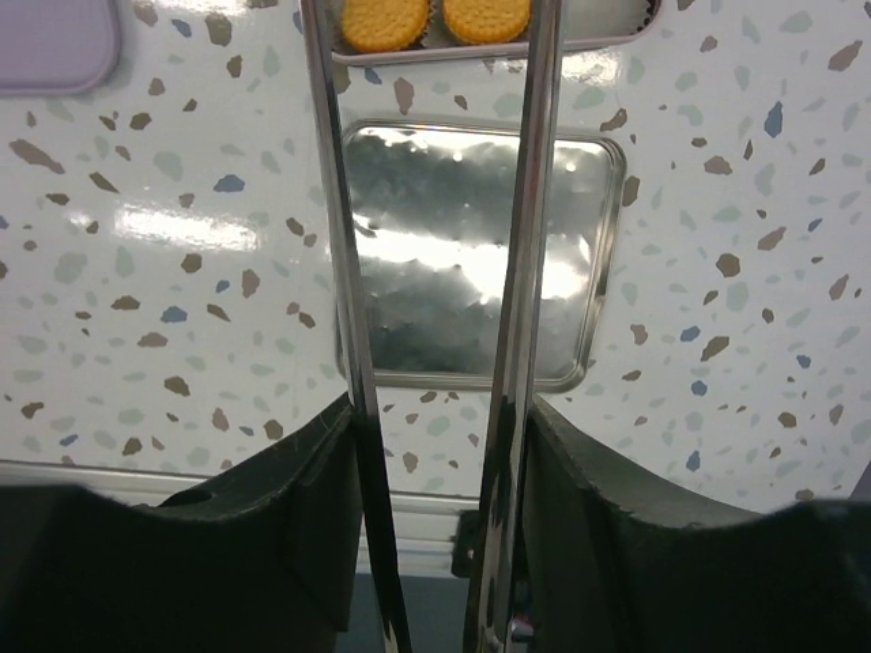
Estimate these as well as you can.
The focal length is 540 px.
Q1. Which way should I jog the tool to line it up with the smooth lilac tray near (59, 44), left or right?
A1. Should be left.

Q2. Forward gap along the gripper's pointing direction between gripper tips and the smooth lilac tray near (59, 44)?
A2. Estimated 23.8cm.

